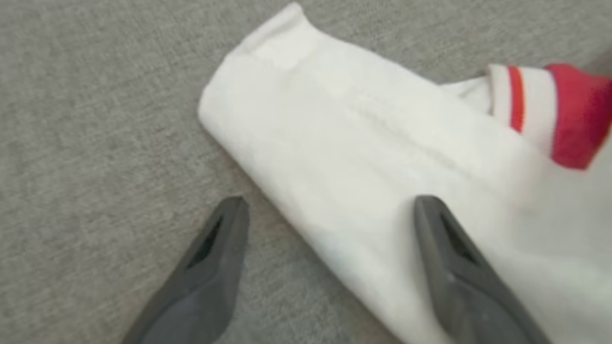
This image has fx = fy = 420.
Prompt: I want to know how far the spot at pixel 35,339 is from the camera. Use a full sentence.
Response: Relative to the camera, the spot at pixel 35,339 sits at a depth of 0.082 m.

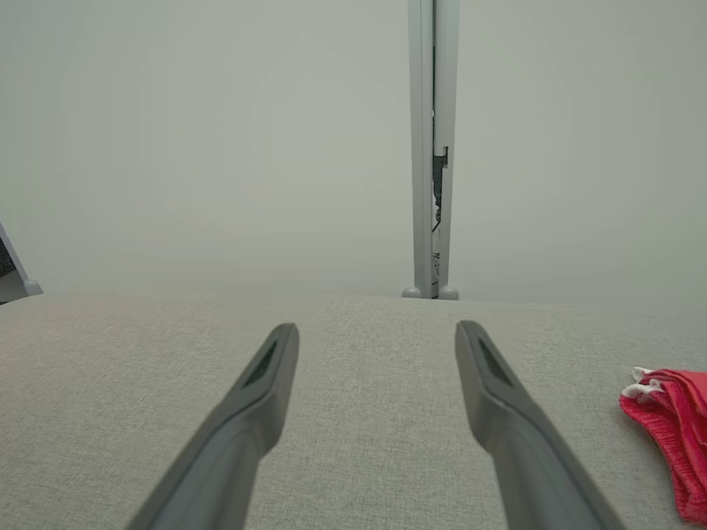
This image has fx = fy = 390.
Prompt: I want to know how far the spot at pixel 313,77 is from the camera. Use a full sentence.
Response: Relative to the camera, the spot at pixel 313,77 sits at a depth of 0.678 m.

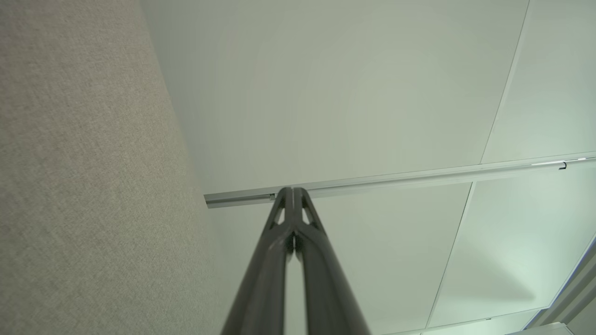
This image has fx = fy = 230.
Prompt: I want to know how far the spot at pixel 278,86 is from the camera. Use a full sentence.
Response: Relative to the camera, the spot at pixel 278,86 sits at a depth of 0.651 m.

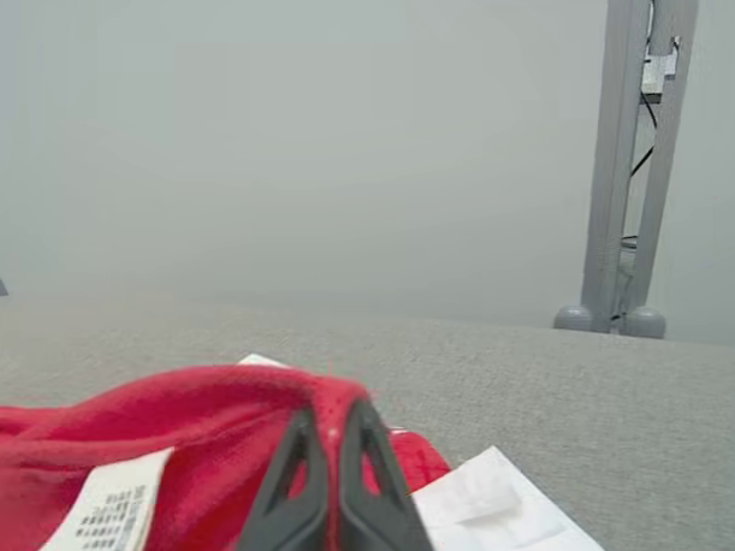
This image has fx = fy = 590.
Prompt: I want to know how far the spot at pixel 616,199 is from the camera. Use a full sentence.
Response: Relative to the camera, the spot at pixel 616,199 sits at a depth of 0.633 m.

